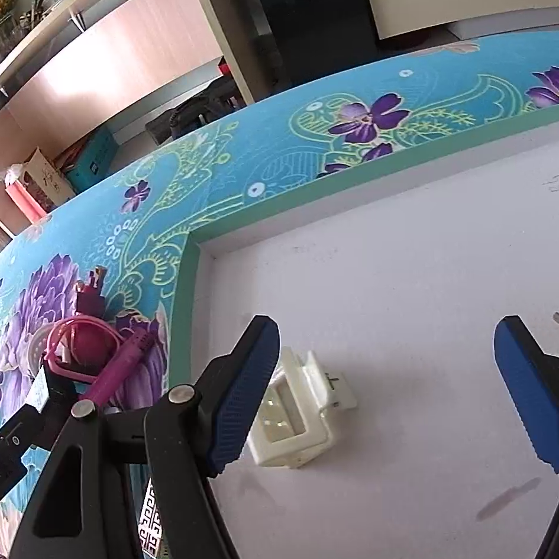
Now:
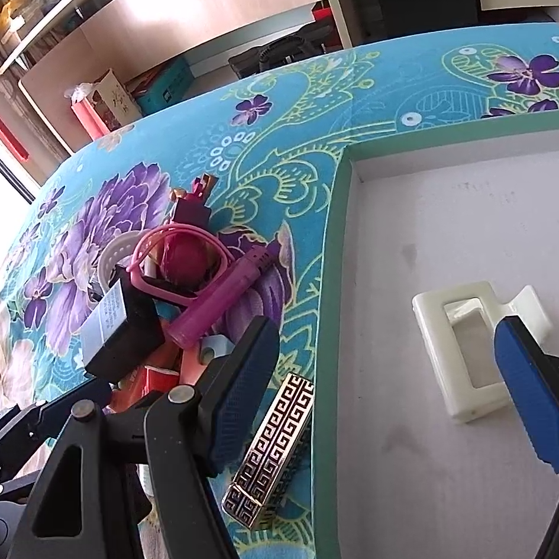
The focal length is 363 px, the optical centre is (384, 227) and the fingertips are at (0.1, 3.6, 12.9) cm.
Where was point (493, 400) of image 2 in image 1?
[309, 447]
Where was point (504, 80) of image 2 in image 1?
[343, 132]
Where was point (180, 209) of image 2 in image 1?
[79, 301]
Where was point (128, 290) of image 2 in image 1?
[49, 375]
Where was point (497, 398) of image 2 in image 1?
[311, 444]
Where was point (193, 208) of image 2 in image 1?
[90, 299]
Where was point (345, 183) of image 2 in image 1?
[192, 265]
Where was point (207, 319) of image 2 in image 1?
[105, 395]
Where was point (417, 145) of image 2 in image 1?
[254, 218]
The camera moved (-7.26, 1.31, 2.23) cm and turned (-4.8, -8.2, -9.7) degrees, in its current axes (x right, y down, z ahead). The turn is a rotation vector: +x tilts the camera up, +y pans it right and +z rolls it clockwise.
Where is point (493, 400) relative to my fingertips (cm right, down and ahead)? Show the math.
Match in image 1: (309, 447)
Lens distortion: too large to triangulate
Estimated depth ≈ 11.4 cm
Right of the camera ≈ 3.9 cm
Down from the camera ≈ 6.1 cm
Offset = (right, down, depth) - fingertips = (3.9, 6.1, 11.4) - (0.1, 3.6, 12.9) = (3.8, 2.5, -1.5) cm
Would the fingertips close on that exact spot? no
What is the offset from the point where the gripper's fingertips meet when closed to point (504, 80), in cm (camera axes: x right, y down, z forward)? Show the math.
Match in image 1: (343, 132)
Lens distortion: too large to triangulate
Estimated depth ≈ 26.1 cm
Right of the camera ≈ 9.6 cm
Down from the camera ≈ -11.7 cm
Offset = (right, down, depth) - fingertips = (9.6, -11.7, 26.1) - (0.1, 3.6, 12.9) = (9.5, -15.3, 13.2) cm
Would the fingertips close on that exact spot? no
